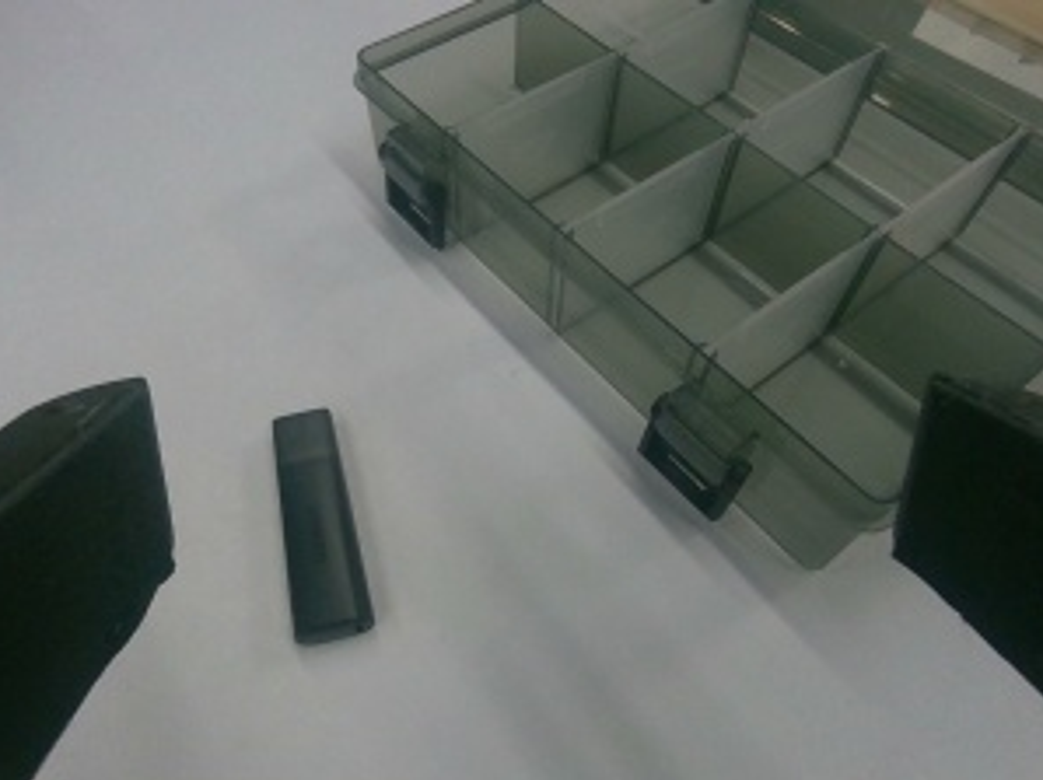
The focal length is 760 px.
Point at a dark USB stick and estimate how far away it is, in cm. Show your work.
Location: (323, 550)
Opposite edges: (285, 530), (351, 522)
Span in the image = √((351 - 285)² + (530 - 522)²) = 66 px
True span ≈ 1.6 cm
Distance = focal length · true span / span in the image = 760 · 1.6 / 66 = 18.4 cm
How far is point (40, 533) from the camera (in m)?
0.067
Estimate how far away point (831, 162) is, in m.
0.260
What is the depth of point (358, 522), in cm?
19.3
